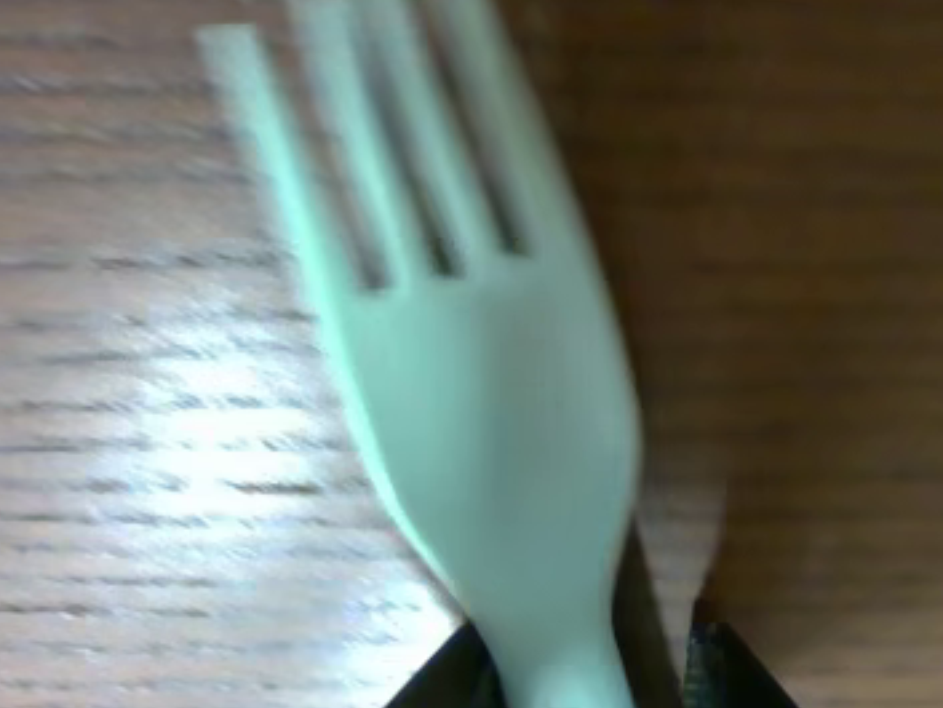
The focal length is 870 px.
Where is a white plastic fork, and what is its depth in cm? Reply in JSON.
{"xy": [476, 345], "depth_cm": 8.0}
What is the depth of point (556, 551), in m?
0.087
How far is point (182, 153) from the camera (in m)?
0.076
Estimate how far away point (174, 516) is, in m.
0.090
